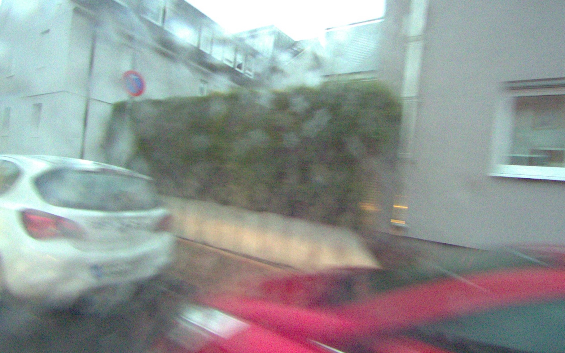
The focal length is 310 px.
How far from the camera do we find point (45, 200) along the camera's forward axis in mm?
2795

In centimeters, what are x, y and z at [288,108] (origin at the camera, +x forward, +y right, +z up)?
(473, 10, 101)

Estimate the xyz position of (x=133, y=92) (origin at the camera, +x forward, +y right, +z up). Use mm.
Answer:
(7167, -3463, 1874)

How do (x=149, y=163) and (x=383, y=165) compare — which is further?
(x=149, y=163)

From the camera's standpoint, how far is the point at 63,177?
9.83 feet

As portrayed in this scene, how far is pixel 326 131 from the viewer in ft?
14.4

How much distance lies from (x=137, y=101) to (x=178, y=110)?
184 centimetres

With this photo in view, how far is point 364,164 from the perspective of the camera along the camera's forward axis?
4.23 meters

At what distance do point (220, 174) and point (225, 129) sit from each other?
2.55 ft

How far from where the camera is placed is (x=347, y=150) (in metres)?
4.24

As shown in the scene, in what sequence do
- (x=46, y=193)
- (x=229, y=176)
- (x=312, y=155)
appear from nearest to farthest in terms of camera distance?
(x=46, y=193), (x=312, y=155), (x=229, y=176)

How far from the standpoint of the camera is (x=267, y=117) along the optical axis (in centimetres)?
495

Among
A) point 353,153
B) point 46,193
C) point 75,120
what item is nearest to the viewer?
point 46,193

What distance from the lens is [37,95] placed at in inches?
466

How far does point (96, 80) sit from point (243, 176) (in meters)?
9.56

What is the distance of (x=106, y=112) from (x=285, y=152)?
10.1 m

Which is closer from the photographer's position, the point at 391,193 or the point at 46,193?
the point at 46,193

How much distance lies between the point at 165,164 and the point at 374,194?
418 centimetres

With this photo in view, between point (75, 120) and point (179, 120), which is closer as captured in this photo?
point (179, 120)

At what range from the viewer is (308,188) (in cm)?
456

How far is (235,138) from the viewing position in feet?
17.3

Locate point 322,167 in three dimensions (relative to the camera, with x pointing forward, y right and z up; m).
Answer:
(4.44, 0.58, 0.12)

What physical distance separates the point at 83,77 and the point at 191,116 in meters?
7.87
